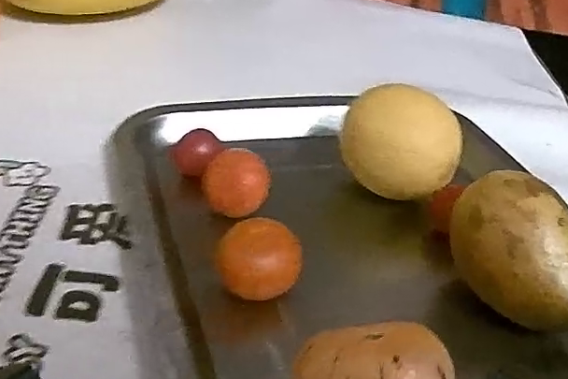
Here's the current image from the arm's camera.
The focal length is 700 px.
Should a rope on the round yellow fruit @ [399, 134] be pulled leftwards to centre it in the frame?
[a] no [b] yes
b
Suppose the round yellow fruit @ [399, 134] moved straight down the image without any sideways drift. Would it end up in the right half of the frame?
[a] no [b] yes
b
